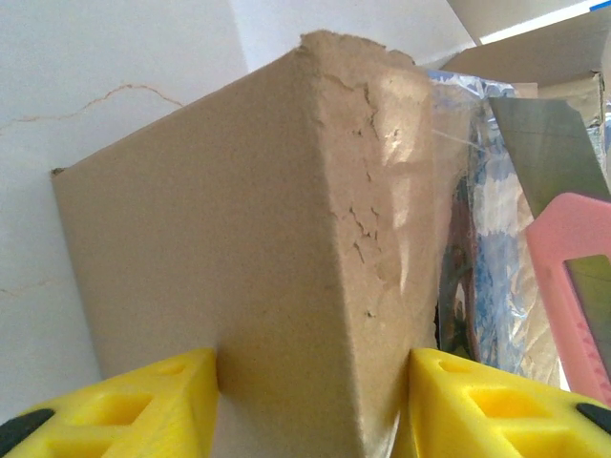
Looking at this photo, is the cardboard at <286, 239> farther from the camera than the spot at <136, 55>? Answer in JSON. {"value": false}
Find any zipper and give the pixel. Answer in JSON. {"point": null}
